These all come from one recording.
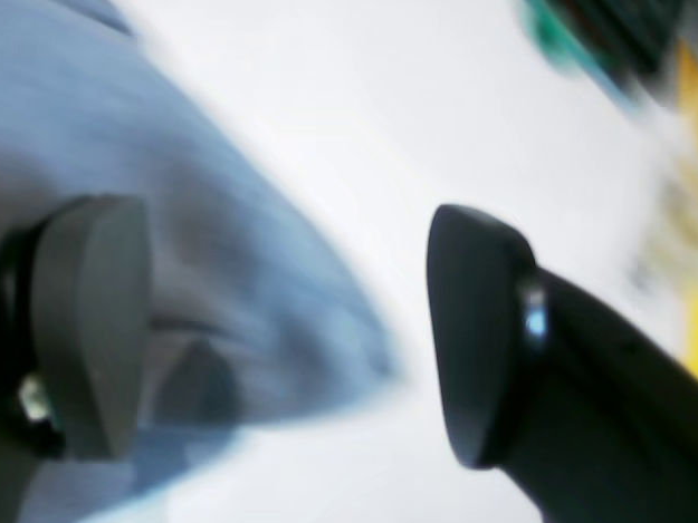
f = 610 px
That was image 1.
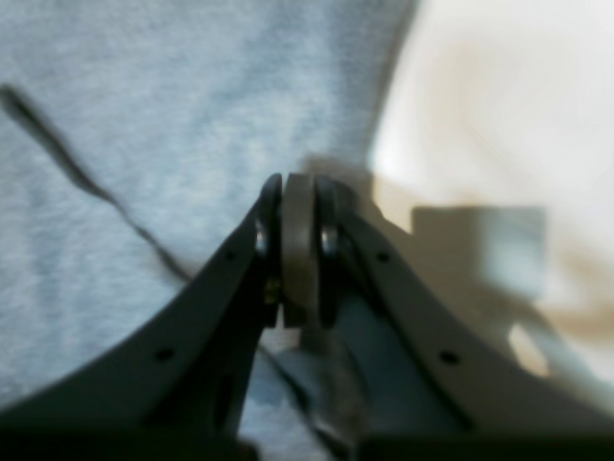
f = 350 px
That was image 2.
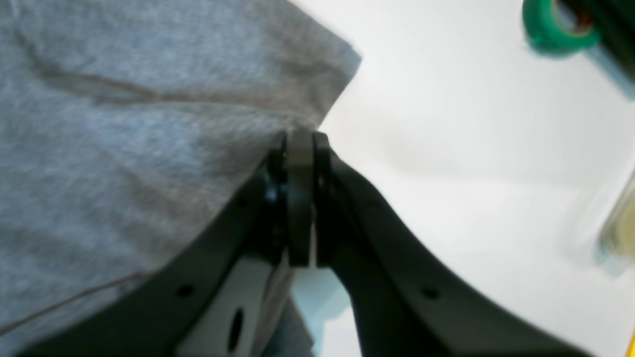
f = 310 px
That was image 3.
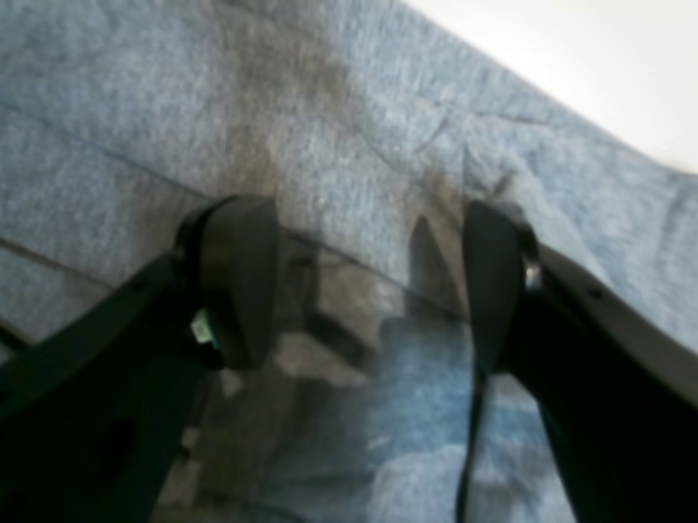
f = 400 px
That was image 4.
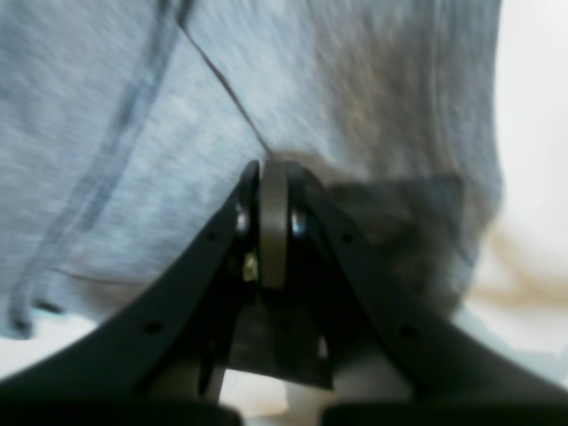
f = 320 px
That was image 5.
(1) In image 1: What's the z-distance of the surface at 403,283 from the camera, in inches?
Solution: Its depth is about 13 inches.
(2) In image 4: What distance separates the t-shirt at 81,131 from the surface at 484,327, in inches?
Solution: approx 6 inches
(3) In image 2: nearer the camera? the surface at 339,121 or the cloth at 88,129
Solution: The surface at 339,121.
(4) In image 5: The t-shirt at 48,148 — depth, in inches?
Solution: Roughly 5 inches.
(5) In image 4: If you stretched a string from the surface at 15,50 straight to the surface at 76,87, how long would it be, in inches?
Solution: roughly 1 inch
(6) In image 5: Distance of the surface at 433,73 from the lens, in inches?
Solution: Approximately 4 inches.
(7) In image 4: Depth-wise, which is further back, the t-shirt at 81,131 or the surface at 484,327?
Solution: It would be the t-shirt at 81,131.
